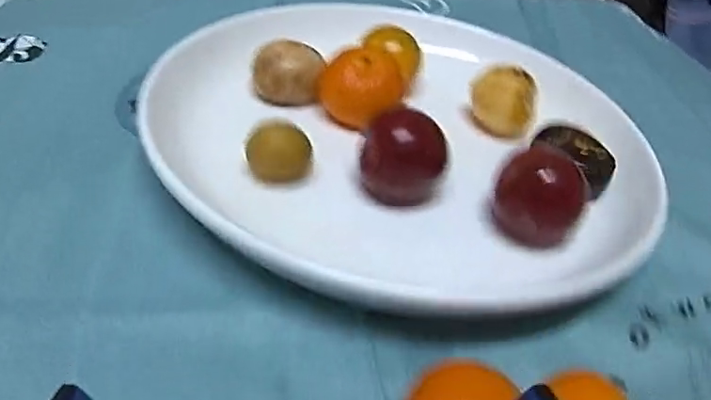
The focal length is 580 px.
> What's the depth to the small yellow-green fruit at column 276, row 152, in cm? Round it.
From the viewpoint of this photo, the small yellow-green fruit at column 276, row 152 is 25 cm away.
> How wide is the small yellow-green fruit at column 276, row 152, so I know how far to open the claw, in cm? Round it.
The small yellow-green fruit at column 276, row 152 has a width of 3 cm.
